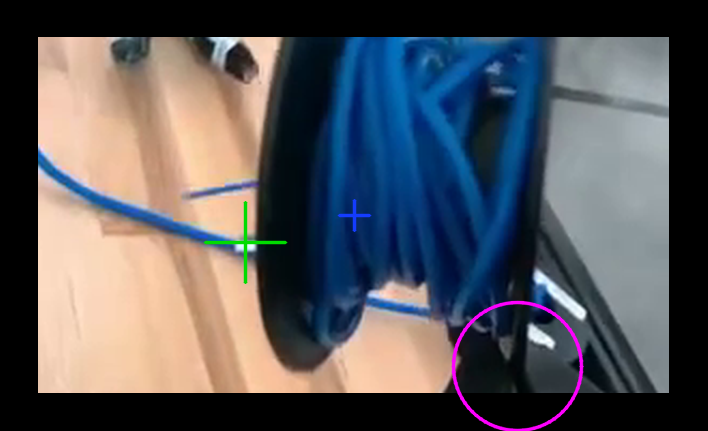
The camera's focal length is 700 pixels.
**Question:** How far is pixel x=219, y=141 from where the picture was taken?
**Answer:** Roughly 37.7 cm.

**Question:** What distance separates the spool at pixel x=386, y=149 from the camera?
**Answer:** Roughly 9.9 cm.

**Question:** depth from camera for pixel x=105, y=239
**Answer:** Roughly 31.2 cm.

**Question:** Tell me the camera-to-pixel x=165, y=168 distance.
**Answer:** Roughly 35.1 cm.

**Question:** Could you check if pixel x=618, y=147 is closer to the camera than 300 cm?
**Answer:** Yep.

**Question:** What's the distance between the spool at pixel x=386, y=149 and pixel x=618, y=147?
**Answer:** Roughly 240.1 cm.

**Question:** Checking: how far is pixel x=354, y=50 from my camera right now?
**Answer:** Roughly 10.3 cm.

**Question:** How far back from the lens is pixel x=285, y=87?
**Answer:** Roughly 10.0 cm.

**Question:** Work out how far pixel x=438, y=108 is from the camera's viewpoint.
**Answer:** Roughly 10.0 cm.

